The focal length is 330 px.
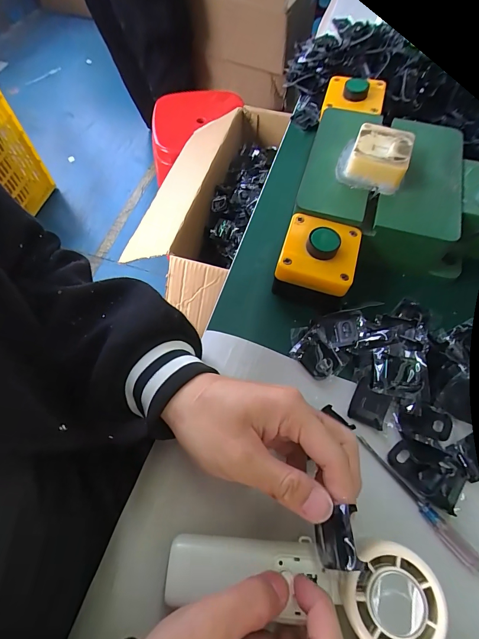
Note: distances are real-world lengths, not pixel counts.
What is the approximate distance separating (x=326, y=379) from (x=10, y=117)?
4.589ft

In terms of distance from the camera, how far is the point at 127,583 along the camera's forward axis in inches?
9.36

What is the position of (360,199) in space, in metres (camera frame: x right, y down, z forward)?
(0.121, -0.120, 0.332)

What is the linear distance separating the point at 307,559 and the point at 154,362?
6.43 inches

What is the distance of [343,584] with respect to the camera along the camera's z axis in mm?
200

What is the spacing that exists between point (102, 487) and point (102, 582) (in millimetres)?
73

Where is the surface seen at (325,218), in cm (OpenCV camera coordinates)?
(8.2, -9.6, 31.5)

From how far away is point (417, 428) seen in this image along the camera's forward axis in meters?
0.27

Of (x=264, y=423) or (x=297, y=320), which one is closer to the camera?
(x=264, y=423)

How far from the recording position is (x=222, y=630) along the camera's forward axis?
16.9 centimetres

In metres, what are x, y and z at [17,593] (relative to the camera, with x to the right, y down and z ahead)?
(-0.132, 0.163, 0.198)

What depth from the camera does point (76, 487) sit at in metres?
0.26

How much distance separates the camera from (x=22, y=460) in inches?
7.01

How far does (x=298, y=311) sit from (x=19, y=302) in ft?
0.75

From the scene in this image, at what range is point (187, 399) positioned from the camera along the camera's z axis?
0.21 metres

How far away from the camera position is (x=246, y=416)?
0.652ft

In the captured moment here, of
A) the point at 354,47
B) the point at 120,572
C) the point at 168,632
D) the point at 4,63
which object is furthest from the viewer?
the point at 4,63

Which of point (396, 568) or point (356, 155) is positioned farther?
point (356, 155)

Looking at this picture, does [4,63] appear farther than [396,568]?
Yes

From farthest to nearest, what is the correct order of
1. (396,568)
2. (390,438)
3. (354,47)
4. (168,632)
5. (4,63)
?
(4,63), (354,47), (390,438), (396,568), (168,632)

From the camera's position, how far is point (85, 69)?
64.46 inches

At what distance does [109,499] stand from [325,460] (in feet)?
0.74

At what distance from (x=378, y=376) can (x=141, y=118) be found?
1535 mm
